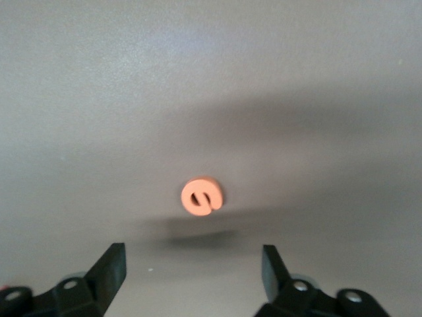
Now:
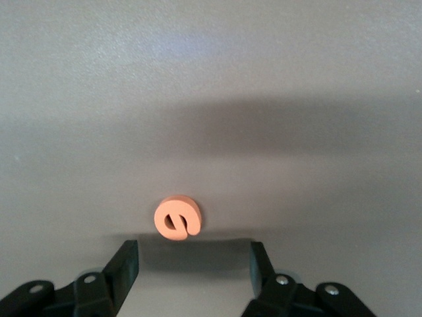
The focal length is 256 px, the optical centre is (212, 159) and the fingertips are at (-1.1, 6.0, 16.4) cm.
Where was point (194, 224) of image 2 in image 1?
[217, 200]
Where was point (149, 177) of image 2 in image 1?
[174, 162]
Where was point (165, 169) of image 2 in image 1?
[188, 154]
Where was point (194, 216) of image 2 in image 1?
[216, 193]
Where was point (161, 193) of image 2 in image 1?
[186, 176]
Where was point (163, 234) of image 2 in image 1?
[190, 210]
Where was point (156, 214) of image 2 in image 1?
[183, 194]
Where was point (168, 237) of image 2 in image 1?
[194, 213]
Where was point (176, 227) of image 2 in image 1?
[201, 203]
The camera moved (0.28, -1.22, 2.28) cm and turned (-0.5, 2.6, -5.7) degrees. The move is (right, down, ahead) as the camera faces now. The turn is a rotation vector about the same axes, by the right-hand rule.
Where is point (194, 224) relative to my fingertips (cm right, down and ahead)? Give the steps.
Match in image 1: (217, 200)
Lens distortion: small
Without the rotation = (217, 200) rotated by (0.5, -2.6, 5.7) degrees = (201, 197)
Shift in y = 197 − 224 = -27 px
Pixels from centre = 197 − 159 = 38 px
Depth = (focal length × move down − pixels from centre × move ahead) ÷ shift = (256 × (-1.22) − 38 × 2.28) ÷ (-27) = (-312.32 − 86.64) ÷ (-27) = -398.96 ÷ (-27) = 14.8 cm
Right of the camera = (x − centre x) × depth ÷ focal length = (194 − 212) × 14.8 ÷ 256 = -1.0 cm
Down from the camera = (y − centre y) × depth ÷ focal length = (224 − 159) × 14.8 ÷ 256 = 3.8 cm
From the fingertips = (right, down, depth) − fingertips = (-1.0, 3.8, 14.8) − (-1.1, 6.0, 16.4) = (0.1, -2.2, -1.6) cm
Is that point where the fingertips would close? no
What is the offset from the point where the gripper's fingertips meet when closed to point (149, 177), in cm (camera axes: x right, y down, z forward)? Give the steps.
Match in image 1: (174, 162)
Lens distortion: small
Without the rotation = (174, 162) rotated by (0.5, -2.6, 5.7) degrees = (162, 155)
Shift in y = 155 − 177 = -22 px
Pixels from centre = 155 − 159 = -4 px
Depth = (focal length × move down − pixels from centre × move ahead) ÷ shift = (256 × (-1.22) − (-4) × 2.28) ÷ (-22) = (-312.32 − (-9.12)) ÷ (-22) = -303.2 ÷ (-22) = 13.8 cm
Right of the camera = (x − centre x) × depth ÷ focal length = (149 − 212) × 13.8 ÷ 256 = -3.4 cm
Down from the camera = (y − centre y) × depth ÷ focal length = (177 − 159) × 13.8 ÷ 256 = 1.0 cm
From the fingertips = (right, down, depth) − fingertips = (-3.4, 1.0, 13.8) − (-1.1, 6.0, 16.4) = (-2.3, -5.0, -2.6) cm
Is that point where the fingertips would close? no
